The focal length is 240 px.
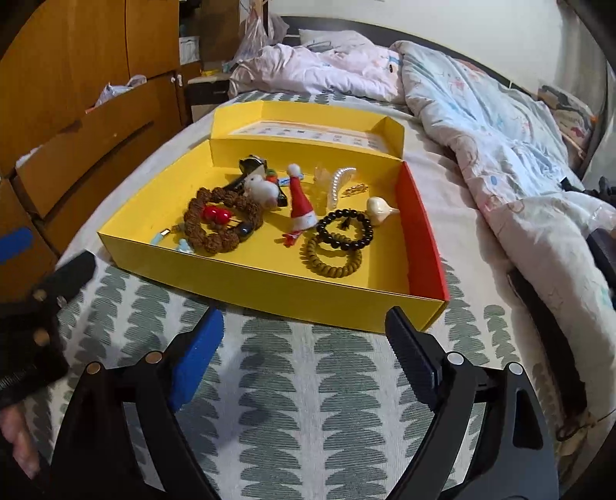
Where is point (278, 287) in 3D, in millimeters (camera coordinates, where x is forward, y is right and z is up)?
(165, -18, -28)

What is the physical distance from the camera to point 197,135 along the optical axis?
18.19 inches

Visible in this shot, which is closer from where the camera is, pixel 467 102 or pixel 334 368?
pixel 334 368

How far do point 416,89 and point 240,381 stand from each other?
38.77 inches

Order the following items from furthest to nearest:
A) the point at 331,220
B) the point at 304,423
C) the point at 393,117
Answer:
the point at 393,117
the point at 331,220
the point at 304,423

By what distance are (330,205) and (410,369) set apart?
0.709 feet

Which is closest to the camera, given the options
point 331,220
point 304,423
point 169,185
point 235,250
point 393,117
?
point 304,423

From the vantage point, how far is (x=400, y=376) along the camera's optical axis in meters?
0.161

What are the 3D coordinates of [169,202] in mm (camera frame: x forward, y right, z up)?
(295, -190, 64)

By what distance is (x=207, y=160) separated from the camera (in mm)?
367

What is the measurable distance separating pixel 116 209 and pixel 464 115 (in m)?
1.115

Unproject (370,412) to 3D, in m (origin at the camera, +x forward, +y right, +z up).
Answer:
(0.146, 0.051, -0.127)

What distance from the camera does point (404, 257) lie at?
0.795 feet

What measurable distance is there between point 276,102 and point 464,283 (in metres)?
0.571

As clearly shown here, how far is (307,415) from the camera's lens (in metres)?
0.147

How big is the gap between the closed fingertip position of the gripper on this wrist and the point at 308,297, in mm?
36

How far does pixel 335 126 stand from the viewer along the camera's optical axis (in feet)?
1.644

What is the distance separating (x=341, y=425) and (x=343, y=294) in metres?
0.103

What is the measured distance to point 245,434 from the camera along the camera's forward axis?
135 millimetres

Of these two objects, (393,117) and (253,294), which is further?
(393,117)

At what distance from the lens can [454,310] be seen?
7.97 inches

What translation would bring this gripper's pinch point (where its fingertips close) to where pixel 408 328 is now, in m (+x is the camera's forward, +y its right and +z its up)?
(-0.040, 0.042, 0.003)

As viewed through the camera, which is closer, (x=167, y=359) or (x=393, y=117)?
(x=167, y=359)

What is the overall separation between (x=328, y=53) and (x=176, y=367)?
3.859 feet

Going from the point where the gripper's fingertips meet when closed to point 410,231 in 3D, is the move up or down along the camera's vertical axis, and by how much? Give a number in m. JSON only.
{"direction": "up", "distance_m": 0.054}

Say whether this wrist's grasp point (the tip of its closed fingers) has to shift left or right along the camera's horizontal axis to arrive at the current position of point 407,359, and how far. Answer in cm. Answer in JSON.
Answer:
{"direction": "right", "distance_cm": 4.1}

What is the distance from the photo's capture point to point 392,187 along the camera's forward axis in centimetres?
34.8
